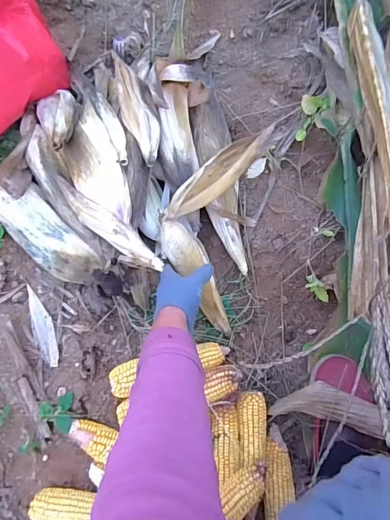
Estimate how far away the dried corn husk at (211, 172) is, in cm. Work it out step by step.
Endpoints: (169, 219), (274, 123)
Physical size ≈ 19.6 cm
Apparent size = √((274 - 169)² + (219 - 123)²) = 142 px
Focal length ≈ 380 px
Depth = focal length × physical size / apparent size = 380 × 19.6 / 142 = 52.5 cm
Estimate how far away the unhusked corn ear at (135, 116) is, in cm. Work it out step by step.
Endpoints: (122, 59), (147, 166)
Physical size ≈ 16.2 cm
Apparent size = √((147 - 122)² + (166 - 59)²) = 110 px
Depth = focal length × physical size / apparent size = 380 × 16.2 / 110 = 56.0 cm
